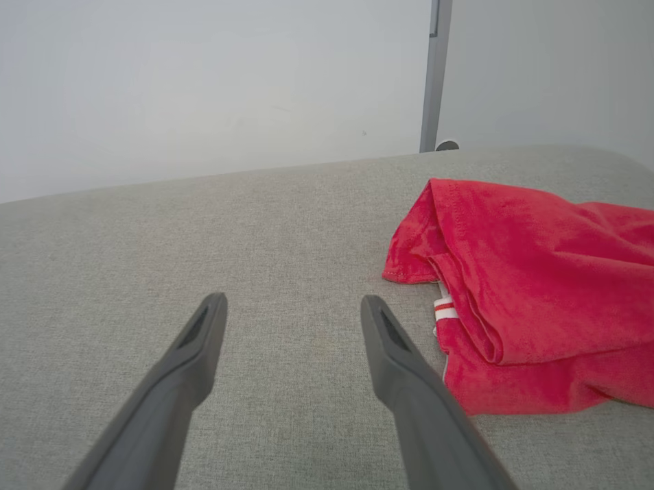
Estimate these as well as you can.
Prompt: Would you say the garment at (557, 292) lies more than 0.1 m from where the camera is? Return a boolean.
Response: true

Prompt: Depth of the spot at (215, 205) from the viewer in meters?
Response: 0.388 m from the camera.

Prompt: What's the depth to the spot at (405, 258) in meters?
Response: It's about 0.278 m away.

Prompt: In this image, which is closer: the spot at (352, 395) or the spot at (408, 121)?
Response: The spot at (352, 395) is the nearer one.

